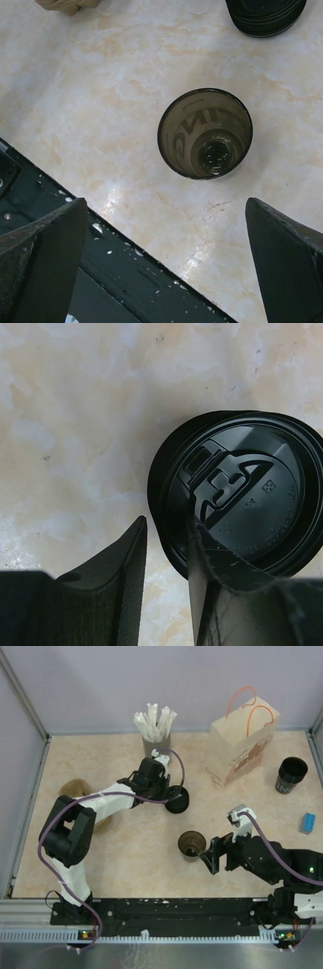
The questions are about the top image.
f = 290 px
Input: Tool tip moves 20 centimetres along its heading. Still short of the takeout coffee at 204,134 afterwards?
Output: no
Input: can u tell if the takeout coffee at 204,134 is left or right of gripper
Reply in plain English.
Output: Easy: right.
